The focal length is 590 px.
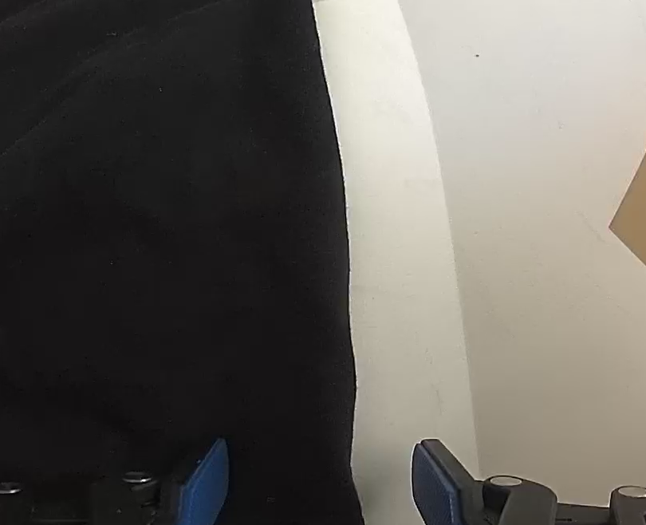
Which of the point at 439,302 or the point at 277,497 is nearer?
the point at 277,497

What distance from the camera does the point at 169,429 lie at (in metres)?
0.136

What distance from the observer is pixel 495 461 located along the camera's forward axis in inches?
5.38

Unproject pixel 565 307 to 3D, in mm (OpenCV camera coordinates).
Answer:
(64, 11, 147)

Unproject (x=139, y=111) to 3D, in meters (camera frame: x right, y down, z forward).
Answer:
(-0.055, -0.047, 0.171)

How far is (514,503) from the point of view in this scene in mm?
82

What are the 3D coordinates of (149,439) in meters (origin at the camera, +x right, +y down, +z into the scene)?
(-0.042, 0.042, 0.134)

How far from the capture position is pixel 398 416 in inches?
5.65

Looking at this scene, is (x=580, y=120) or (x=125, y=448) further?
(x=580, y=120)

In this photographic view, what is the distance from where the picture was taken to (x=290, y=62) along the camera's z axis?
0.568 ft

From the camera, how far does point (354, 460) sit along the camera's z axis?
0.140 m

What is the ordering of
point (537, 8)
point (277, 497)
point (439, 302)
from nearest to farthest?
1. point (277, 497)
2. point (439, 302)
3. point (537, 8)

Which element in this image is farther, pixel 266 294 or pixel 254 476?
pixel 266 294

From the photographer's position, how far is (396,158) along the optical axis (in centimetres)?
16.8

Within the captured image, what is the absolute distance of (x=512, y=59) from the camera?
17.7cm

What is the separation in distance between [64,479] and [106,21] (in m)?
0.154

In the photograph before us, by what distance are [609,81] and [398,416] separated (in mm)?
126

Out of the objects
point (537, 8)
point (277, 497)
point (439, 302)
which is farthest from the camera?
point (537, 8)

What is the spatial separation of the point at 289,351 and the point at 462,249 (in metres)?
0.053

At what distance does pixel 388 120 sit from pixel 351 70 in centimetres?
2.3

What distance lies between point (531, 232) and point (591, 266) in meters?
0.019

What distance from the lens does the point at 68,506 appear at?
0.263 ft

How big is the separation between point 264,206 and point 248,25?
6.5 cm
